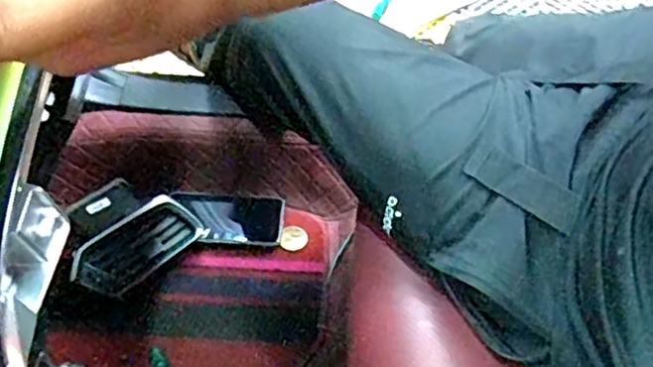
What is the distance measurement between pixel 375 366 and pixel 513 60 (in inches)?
15.28

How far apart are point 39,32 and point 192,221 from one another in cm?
65.4

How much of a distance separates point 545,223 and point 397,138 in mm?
143

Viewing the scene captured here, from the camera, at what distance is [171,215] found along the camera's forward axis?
0.83m

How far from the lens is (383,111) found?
1.880 ft

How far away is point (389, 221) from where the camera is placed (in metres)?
0.56

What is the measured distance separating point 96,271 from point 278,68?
366 millimetres

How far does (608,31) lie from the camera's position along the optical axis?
0.61 metres

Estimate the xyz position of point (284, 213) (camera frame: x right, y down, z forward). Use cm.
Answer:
(-6.1, 4.4, 92.9)

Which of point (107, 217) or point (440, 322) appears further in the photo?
point (107, 217)

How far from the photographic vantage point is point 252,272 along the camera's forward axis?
86.0 centimetres

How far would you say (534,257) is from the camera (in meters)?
0.50

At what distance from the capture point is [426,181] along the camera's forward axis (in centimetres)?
54.6

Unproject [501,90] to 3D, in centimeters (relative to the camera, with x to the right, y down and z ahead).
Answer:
(16.2, -8.6, 59.3)

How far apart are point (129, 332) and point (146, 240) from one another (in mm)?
116

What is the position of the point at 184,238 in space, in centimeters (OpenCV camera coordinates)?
(-18.7, 7.2, 84.4)

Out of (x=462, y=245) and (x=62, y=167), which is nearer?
(x=462, y=245)

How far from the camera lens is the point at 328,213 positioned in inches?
36.68

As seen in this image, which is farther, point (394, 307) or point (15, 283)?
point (394, 307)

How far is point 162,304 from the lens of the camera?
815 millimetres

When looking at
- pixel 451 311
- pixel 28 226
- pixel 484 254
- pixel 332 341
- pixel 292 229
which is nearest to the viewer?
pixel 28 226

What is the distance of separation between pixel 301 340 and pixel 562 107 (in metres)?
0.43

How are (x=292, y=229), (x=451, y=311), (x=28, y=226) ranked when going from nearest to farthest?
(x=28, y=226) < (x=451, y=311) < (x=292, y=229)
